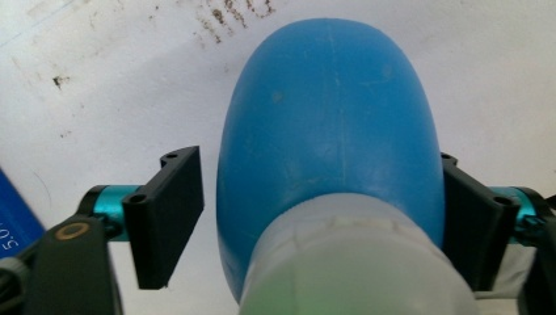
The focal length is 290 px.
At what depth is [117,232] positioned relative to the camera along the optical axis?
80 mm

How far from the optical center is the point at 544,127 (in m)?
0.214

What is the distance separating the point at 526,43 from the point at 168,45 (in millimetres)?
257

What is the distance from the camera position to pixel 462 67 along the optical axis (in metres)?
0.206

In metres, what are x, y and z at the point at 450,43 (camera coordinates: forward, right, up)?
(0.202, 0.123, 0.081)

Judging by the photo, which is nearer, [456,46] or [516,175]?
[456,46]

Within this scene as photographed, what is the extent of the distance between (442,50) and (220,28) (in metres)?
0.160

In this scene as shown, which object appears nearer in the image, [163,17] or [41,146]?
[163,17]

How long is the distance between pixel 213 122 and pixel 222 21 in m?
0.074

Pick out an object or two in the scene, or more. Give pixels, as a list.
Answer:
- bottle (328, 131)

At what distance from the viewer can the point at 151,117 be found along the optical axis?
0.223m

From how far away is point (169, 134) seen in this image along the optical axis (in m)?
0.226

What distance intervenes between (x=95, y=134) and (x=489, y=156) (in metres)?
0.314

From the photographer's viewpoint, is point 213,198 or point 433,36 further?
point 213,198

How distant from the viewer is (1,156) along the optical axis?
23.6 cm

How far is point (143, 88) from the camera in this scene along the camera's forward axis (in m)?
0.218

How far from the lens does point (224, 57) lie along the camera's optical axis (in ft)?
0.689

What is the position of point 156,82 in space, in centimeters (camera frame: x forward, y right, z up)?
(21.6, -9.3, 5.8)
